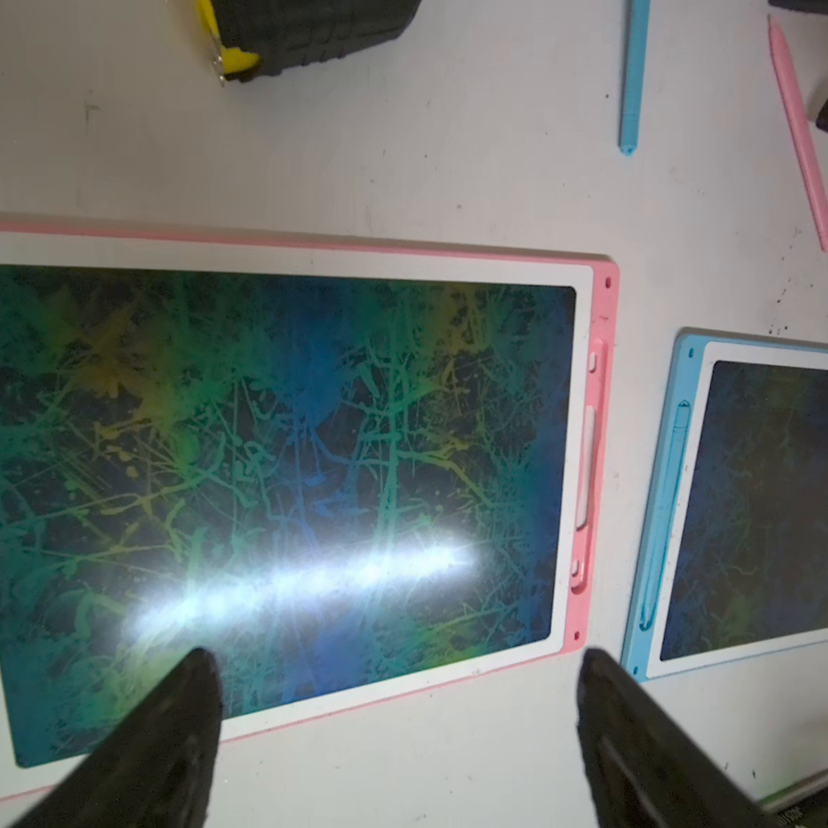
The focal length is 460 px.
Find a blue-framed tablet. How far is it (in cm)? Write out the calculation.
Location: (800, 501)
Edges: (774, 651), (827, 347)
Size in pixels = √((827 − 774)² + (651 − 347)²) = 309 px
True size ≈ 19.1 cm
Distance = focal length × true size ÷ size in pixels = 460 × 19.1 ÷ 309 = 28.4 cm
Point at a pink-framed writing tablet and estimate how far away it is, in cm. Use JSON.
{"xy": [240, 465], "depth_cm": 17.8}
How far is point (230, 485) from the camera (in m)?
0.178
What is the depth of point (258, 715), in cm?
19.8
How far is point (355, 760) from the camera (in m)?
0.221
